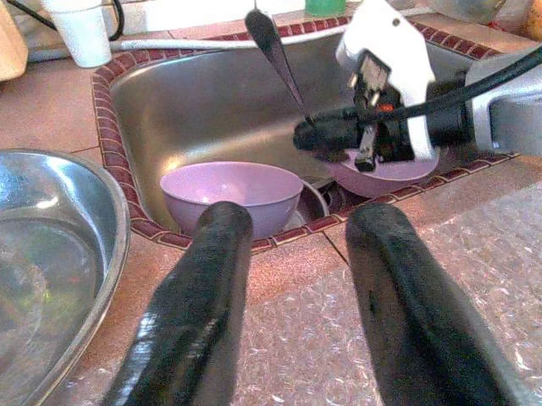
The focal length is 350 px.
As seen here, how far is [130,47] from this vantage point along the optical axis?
1.292 ft

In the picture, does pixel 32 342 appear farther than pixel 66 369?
Yes

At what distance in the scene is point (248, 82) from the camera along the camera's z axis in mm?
458

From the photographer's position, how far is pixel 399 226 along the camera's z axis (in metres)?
0.083

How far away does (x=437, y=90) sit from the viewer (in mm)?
223

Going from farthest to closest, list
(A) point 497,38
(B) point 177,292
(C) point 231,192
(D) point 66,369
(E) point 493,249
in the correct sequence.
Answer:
(A) point 497,38
(C) point 231,192
(E) point 493,249
(D) point 66,369
(B) point 177,292

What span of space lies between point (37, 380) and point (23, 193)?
109 millimetres

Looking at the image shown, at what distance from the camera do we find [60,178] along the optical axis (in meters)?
0.184

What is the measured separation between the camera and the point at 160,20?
0.453 meters

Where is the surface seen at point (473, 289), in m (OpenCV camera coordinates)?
(0.095, 0.040, 0.160)

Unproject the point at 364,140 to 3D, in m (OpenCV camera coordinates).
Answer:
(0.063, -0.044, 0.235)

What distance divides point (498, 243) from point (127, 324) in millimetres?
190

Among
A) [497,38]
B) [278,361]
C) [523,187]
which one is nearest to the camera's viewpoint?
[278,361]

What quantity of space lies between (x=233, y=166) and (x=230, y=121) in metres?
0.106

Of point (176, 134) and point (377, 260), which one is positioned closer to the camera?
point (377, 260)

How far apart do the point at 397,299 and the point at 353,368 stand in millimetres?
83

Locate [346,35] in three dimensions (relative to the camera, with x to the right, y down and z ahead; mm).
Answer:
(46, -106, 210)

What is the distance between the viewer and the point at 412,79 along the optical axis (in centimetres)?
22.2

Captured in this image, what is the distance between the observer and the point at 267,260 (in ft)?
0.570

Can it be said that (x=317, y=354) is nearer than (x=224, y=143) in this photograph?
Yes

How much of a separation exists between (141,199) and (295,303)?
13.0 cm

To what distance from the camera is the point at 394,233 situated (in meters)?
0.080

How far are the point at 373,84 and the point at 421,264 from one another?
0.180 metres
